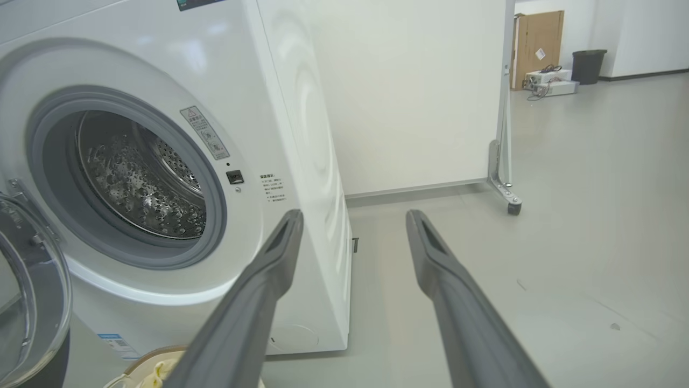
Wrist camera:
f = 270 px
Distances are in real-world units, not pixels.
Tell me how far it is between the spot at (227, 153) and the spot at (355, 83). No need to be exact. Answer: 0.63 metres.
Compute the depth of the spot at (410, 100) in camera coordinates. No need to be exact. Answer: 0.88 metres.
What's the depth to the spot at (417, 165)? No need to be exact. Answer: 1.01 metres.
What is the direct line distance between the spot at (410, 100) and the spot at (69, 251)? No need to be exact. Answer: 0.97 metres.
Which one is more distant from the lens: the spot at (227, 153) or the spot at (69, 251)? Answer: The spot at (69, 251).
